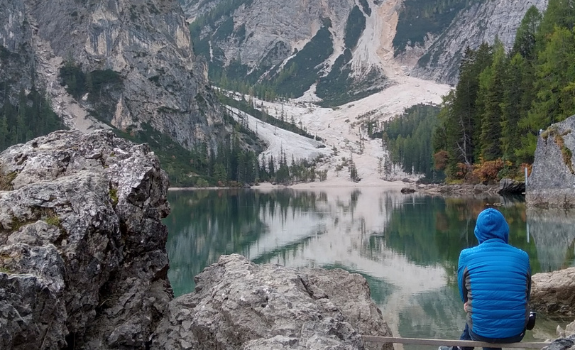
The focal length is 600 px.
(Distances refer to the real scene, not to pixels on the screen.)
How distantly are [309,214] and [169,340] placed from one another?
52.9m

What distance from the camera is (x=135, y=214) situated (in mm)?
8269

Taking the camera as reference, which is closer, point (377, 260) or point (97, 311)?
point (97, 311)

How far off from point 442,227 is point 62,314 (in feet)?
101

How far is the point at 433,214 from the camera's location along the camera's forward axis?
147ft

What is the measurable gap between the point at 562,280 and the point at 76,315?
10845 mm

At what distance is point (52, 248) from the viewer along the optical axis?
663cm

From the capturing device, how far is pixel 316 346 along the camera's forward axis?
6.39 m

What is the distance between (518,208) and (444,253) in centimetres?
1748

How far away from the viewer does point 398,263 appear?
80.6ft

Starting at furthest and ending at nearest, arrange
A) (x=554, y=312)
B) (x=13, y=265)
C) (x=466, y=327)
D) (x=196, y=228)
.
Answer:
(x=196, y=228)
(x=554, y=312)
(x=466, y=327)
(x=13, y=265)

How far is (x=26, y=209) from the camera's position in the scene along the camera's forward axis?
7.18 m

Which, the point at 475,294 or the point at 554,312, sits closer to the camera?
the point at 475,294

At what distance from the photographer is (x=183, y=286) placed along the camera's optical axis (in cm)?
2025

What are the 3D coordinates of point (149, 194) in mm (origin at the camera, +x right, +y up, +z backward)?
(-1876, -243, -8611)

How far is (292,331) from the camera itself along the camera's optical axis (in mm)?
6733

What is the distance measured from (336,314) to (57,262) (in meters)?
3.11

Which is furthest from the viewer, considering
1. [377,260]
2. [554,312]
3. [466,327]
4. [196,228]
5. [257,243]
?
[196,228]

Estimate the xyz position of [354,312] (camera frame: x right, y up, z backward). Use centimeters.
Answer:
(122, -238, -1074)

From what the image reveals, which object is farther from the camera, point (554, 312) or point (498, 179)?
point (498, 179)

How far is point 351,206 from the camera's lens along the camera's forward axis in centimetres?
6984

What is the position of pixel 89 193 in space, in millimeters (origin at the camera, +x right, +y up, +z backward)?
(-2362, -201, -7595)

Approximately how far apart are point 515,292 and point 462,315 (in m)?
8.32
